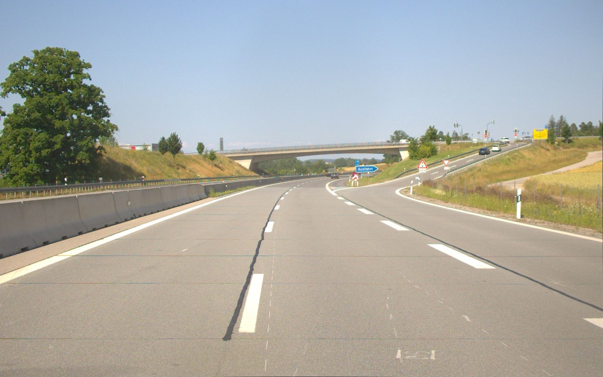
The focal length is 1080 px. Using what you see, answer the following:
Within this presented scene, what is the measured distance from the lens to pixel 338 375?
814 cm

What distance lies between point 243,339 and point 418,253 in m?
11.0

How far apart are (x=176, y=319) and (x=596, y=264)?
9521mm

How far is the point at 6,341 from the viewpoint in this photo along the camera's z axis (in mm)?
9645

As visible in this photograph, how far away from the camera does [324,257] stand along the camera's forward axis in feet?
63.3

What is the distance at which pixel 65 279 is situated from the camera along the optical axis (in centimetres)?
1524

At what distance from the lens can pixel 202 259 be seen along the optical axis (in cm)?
1895

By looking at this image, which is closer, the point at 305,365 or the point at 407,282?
the point at 305,365

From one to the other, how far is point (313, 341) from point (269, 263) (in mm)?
8265

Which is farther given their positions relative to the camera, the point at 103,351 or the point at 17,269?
the point at 17,269

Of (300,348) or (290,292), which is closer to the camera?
(300,348)

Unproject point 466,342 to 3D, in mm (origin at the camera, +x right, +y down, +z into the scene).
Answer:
(1531, 1433, 9866)

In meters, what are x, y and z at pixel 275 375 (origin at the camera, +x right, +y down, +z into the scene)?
(-0.18, 1.43, 8.15)

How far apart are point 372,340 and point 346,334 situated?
38 cm

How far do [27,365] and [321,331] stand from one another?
9.88 feet

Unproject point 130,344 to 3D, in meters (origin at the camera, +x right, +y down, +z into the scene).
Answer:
(-1.51, 1.41, 9.58)

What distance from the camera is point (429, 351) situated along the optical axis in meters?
9.23

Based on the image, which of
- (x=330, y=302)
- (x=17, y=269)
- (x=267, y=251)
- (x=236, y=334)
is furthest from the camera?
(x=267, y=251)

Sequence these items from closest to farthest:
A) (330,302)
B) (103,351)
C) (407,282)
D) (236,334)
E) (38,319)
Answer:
(103,351) → (236,334) → (38,319) → (330,302) → (407,282)

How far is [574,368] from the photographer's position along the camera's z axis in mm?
8514

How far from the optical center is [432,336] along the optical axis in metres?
10.2

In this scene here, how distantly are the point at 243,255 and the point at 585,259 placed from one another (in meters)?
6.15

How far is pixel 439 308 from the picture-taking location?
40.0ft
